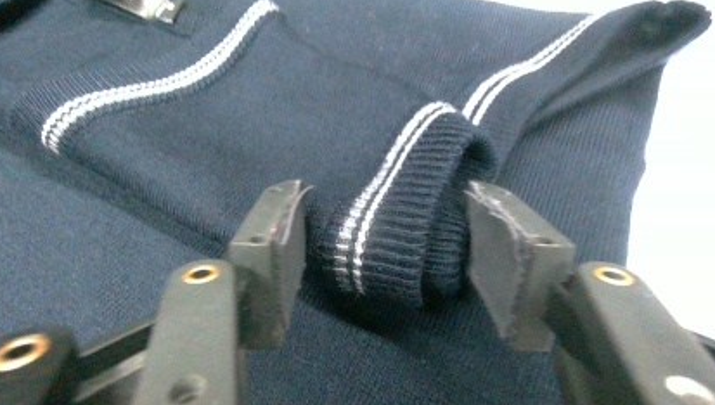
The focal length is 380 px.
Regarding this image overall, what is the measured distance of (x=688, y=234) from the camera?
122 mm

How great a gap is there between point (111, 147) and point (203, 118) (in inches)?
1.47

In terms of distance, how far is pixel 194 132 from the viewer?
0.153 meters

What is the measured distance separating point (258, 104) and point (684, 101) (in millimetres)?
175

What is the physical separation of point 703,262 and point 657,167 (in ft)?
0.111

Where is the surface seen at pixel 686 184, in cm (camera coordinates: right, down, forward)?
(11.5, -0.6, 13.2)

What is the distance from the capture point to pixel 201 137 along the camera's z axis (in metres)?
0.150

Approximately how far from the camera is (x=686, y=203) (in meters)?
0.128

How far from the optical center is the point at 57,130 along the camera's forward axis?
0.151m

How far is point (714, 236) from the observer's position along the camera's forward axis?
0.396 ft

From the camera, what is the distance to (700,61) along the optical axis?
16.5 centimetres

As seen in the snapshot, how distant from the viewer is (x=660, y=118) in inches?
5.69

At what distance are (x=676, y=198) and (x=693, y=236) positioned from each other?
0.58 inches

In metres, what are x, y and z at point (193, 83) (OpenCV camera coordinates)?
(-0.073, -0.052, 0.165)

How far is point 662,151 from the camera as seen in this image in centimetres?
13.3

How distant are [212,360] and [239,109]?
12.7 centimetres

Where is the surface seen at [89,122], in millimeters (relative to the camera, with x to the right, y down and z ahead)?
(-112, -34, 155)
